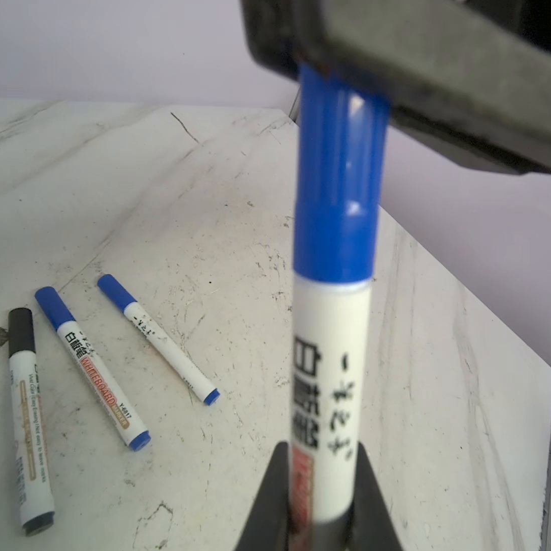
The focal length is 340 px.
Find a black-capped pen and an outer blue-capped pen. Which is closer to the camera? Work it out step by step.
Black-capped pen: pixel (26, 421), depth ≈ 20.5 cm
Outer blue-capped pen: pixel (159, 338), depth ≈ 27.8 cm
Depths: 20.5 < 27.8
Answer: black-capped pen
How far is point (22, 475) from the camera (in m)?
0.192
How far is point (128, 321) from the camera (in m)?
0.288
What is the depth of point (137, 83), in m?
0.479
